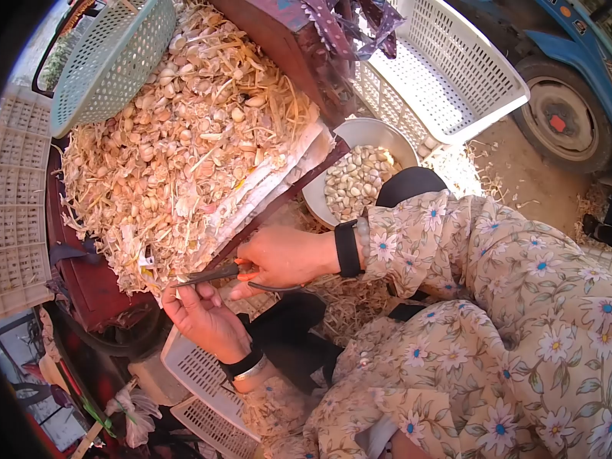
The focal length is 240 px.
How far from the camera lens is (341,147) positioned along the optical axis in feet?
1.170

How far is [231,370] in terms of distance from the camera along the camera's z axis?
24.9cm

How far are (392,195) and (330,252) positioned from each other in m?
0.132

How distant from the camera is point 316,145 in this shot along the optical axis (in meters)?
0.330

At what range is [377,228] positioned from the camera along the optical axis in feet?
0.763

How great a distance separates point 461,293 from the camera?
0.220 metres

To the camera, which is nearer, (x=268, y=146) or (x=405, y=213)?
(x=405, y=213)

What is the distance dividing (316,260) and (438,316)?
5.59 inches

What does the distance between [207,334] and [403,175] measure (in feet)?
1.071

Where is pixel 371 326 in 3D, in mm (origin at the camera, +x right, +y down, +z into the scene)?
(98, 151, 332)

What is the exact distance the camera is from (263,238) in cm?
27.1

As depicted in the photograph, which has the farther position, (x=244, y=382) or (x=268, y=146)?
(x=268, y=146)

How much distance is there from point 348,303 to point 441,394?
61.5cm

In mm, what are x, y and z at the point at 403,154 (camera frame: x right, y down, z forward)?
(233, -185, 519)

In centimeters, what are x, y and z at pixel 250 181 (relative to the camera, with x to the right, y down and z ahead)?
(-8.6, -7.3, 35.3)

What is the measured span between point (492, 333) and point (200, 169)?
0.431 m

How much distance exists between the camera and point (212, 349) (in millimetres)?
241

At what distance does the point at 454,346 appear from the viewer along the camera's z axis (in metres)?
0.145

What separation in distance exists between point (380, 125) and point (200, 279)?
1.583ft

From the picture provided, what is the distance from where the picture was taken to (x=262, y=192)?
356 millimetres
